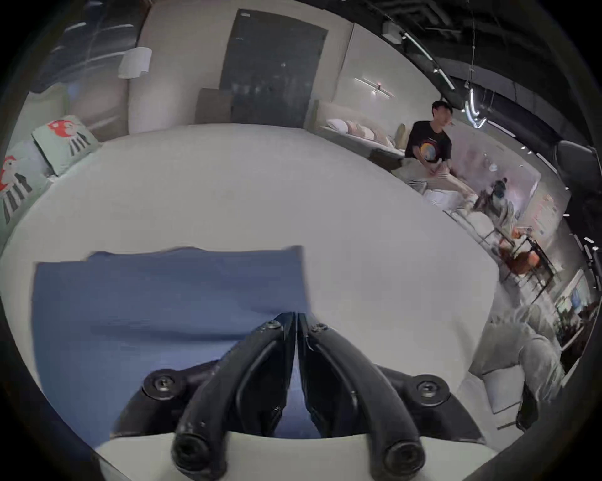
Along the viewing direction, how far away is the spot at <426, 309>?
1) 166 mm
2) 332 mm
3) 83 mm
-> 1) 166 mm
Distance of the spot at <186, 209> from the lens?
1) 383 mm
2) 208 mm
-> 2) 208 mm
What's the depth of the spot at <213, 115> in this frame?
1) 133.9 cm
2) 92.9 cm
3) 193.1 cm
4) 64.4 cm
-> 1) 133.9 cm
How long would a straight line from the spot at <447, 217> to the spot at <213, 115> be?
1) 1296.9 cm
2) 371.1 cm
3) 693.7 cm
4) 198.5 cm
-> 4) 198.5 cm
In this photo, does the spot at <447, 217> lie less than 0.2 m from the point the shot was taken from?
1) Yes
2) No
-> 2) No
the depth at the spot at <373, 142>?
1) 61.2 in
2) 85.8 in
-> 2) 85.8 in
